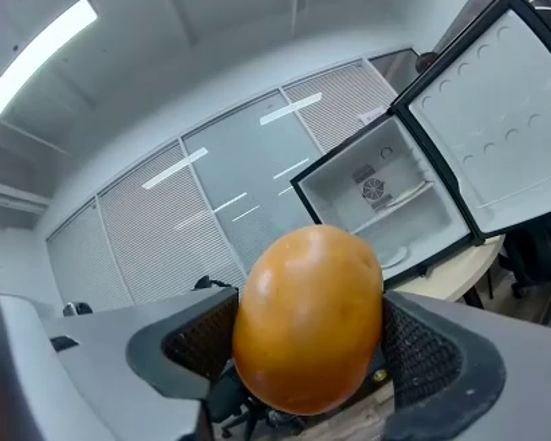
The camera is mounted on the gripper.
[INFO] farthest of the orange fruit located at column 307, row 318 and the spot at column 304, row 43: The spot at column 304, row 43.
[INFO] distant one of the spot at column 396, row 248, the spot at column 201, row 130: The spot at column 201, row 130.
[INFO] the spot at column 376, row 307 z distance from camera: 7.7 cm.
[INFO] camera-to-spot at column 433, row 211 distance: 60.0 cm.
[INFO] the spot at column 372, row 330 distance to camera: 7.4 cm.
[INFO] 3D dist the orange fruit located at column 307, row 318 to the spot at column 396, row 248: 72.5 cm.
[INFO] depth to the spot at column 157, row 343: 4.6 cm.
